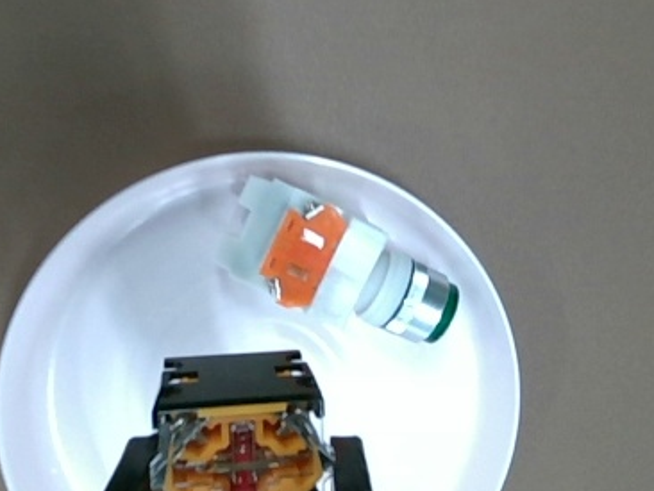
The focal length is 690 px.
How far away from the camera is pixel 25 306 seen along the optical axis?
22.7cm

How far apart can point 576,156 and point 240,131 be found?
0.126 m

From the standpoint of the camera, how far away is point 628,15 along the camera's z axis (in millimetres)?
258

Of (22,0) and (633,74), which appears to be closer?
(22,0)

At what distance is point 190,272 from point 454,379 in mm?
106

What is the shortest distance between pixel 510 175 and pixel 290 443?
0.520 feet

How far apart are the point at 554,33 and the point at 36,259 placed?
20.5cm

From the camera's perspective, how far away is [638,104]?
0.264 m

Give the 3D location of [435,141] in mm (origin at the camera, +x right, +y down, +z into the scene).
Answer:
(39, -38, 255)

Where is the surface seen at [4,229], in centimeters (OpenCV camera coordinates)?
(-11.3, -0.6, 23.7)

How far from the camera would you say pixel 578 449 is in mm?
284

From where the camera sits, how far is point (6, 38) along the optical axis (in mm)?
226

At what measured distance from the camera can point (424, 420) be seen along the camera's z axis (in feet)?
0.868

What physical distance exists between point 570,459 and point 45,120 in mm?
239

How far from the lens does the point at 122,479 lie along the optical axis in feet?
0.449

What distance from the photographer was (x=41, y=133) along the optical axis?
0.233m

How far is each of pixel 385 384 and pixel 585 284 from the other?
8.7cm

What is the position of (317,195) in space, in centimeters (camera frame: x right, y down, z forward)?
(-0.4, -1.7, 23.6)

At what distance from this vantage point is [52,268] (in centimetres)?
22.6

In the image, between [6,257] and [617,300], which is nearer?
[6,257]
